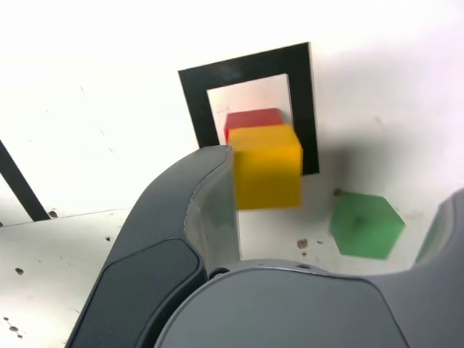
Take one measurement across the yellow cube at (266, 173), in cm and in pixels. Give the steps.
Physical size ≈ 5.3 cm
Edges: (263, 126), (269, 207)
Size in the image = √((269 - 263)² + (207 - 126)²) = 81 px
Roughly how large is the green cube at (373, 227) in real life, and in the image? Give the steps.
Physical size ≈ 6.0 cm
Edges: (330, 221), (402, 231)
Size in the image = √((402 - 330)² + (231 - 221)²) = 73 px
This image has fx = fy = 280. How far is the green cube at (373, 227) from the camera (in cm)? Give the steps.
Distance from the camera = focal length × physical size / size in the image = 280 × 6.0 / 73 = 23.0 cm
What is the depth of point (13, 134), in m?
0.24
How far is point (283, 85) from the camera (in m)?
0.21
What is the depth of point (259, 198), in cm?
16.6
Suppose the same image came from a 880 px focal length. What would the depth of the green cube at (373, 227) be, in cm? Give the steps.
Distance from the camera = focal length × physical size / size in the image = 880 × 6.0 / 73 = 72.3 cm
